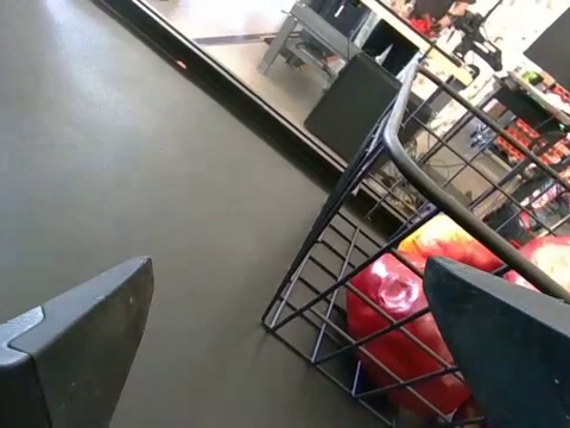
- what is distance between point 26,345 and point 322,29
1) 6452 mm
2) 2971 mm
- 2)
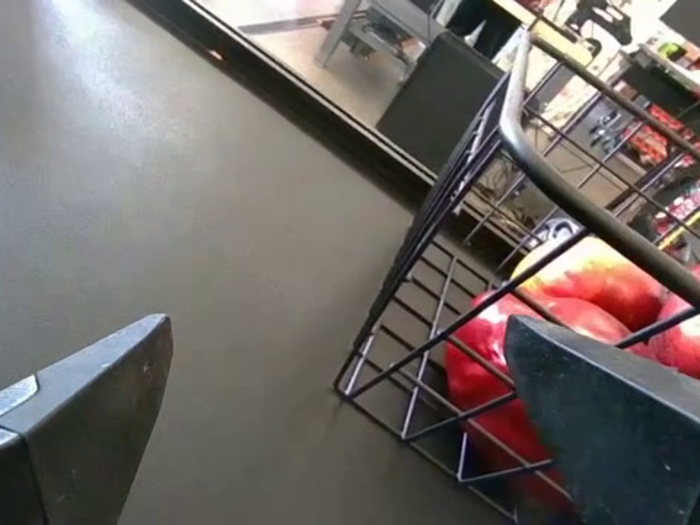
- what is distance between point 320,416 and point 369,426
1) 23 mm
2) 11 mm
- 1)
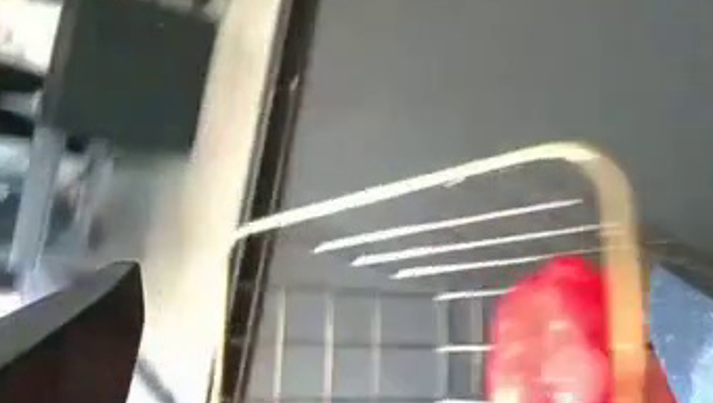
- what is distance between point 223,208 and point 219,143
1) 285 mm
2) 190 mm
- 1)
